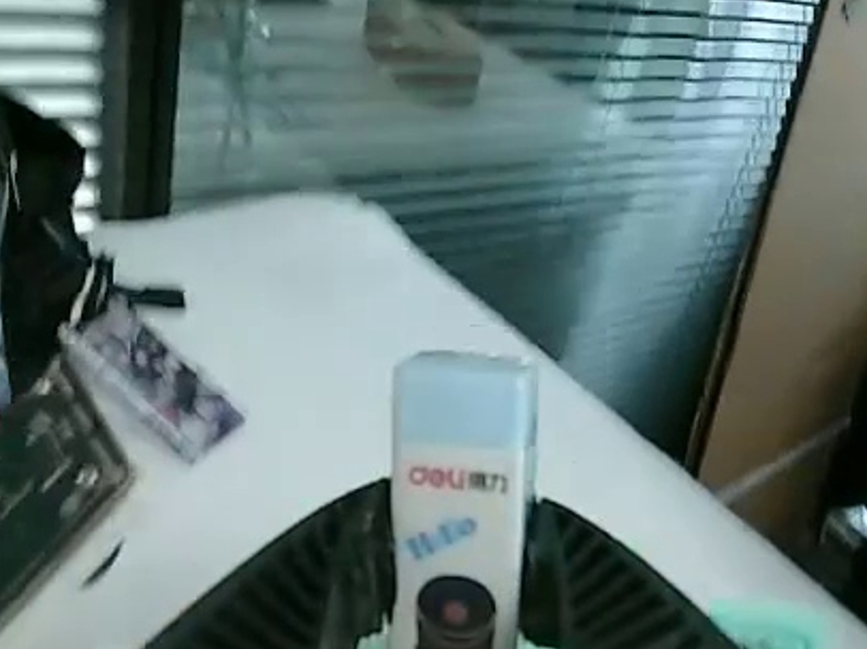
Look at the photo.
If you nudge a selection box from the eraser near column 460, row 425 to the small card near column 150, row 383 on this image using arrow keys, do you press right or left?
left
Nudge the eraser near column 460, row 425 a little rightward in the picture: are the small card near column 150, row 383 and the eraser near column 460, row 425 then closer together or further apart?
further apart
